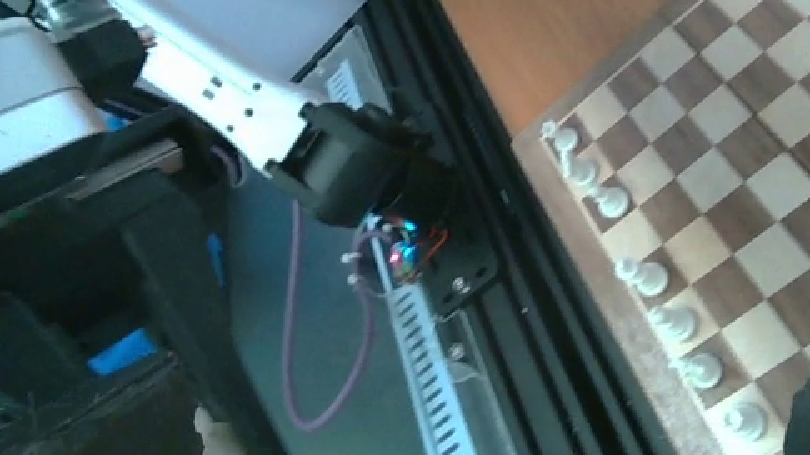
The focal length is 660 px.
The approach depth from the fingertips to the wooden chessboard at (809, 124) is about 27.0 cm.
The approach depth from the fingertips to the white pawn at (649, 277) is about 24.9 cm.
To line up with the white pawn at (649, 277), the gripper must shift right.
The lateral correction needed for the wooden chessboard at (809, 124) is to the right.
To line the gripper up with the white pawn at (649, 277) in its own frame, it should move 8.9 cm to the right and 15.3 cm down.
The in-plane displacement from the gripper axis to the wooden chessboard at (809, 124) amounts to 17.3 cm to the right and 6.3 cm down.
